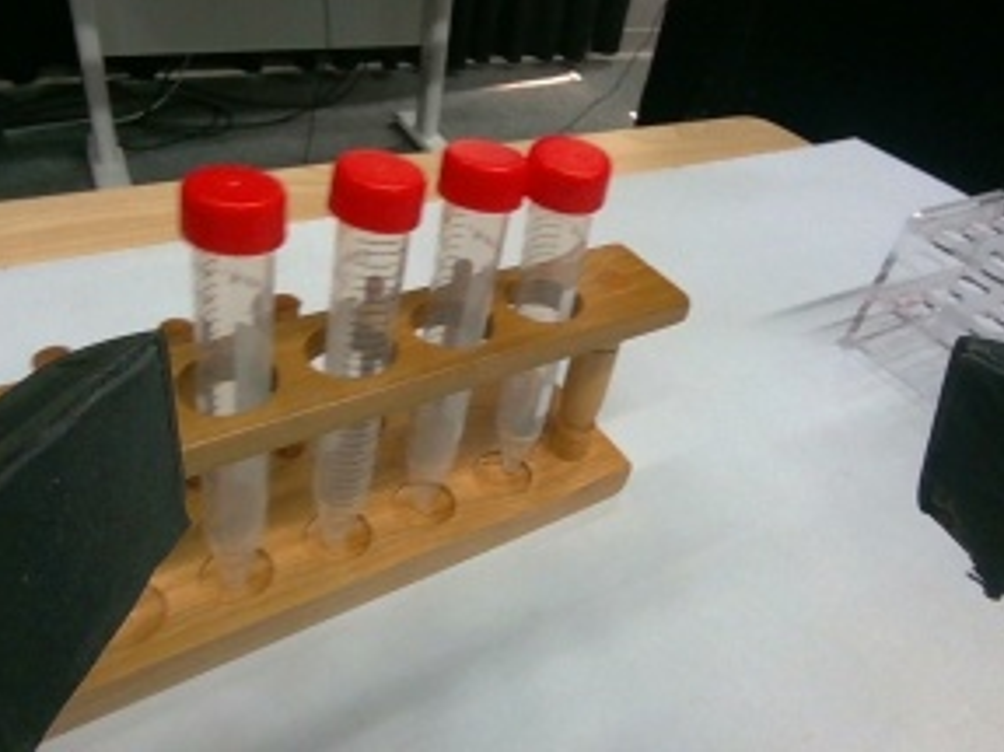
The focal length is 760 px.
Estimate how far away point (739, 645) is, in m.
0.235
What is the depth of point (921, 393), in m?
0.349
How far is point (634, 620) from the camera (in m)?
0.236
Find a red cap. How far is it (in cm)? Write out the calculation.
Pixel: (236, 222)
Endpoints: (183, 209), (285, 209)
Apparent size = 285 - 183 = 102 px
True size ~ 1.9 cm
Distance from the camera = focal length * true size / apparent size = 760 * 1.9 / 102 = 14.2 cm
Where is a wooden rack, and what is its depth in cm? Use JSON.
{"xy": [197, 620], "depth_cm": 20.2}
